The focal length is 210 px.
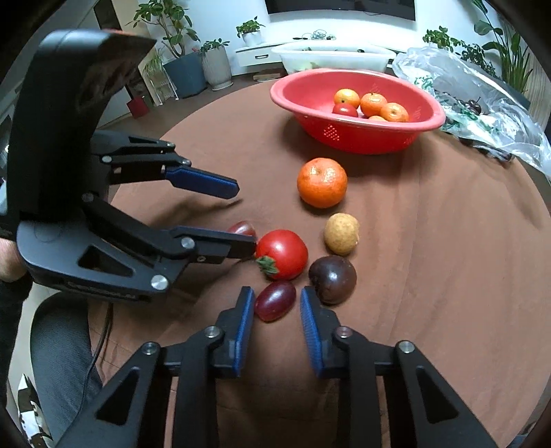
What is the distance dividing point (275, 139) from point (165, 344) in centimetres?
22.8

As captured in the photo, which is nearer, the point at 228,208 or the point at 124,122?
the point at 228,208

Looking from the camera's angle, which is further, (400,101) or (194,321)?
(400,101)

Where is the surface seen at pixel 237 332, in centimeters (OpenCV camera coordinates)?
(-1.6, 3.8, 7.9)

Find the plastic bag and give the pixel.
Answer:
(482, 93)

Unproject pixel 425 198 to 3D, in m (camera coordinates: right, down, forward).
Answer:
(0.131, -0.036, 0.149)

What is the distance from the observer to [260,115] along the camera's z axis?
269 millimetres

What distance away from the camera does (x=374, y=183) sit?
16.6cm

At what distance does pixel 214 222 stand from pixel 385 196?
0.146m

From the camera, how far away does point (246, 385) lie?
0.102 meters

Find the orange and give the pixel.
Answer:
(322, 183)

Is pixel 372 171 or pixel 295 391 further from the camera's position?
pixel 372 171

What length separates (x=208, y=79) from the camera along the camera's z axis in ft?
5.533

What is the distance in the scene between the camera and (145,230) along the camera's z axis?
0.278 ft

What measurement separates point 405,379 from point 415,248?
107 millimetres

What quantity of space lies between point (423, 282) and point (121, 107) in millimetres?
3955

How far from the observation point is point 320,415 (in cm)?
8.6

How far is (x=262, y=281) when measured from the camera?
0.136 m

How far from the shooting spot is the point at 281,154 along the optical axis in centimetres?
20.6
